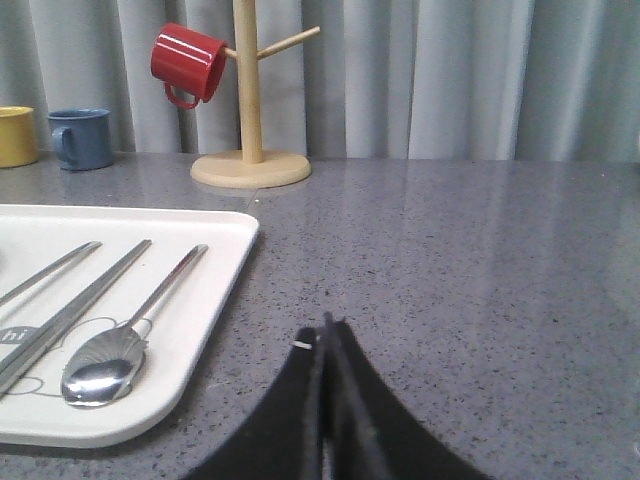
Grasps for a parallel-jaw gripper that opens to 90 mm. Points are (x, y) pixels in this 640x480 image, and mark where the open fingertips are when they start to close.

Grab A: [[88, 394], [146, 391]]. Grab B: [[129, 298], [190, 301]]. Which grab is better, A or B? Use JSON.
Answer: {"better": "B", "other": "slips"}

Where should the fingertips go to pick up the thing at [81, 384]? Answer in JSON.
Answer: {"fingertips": [[131, 305], [177, 305]]}

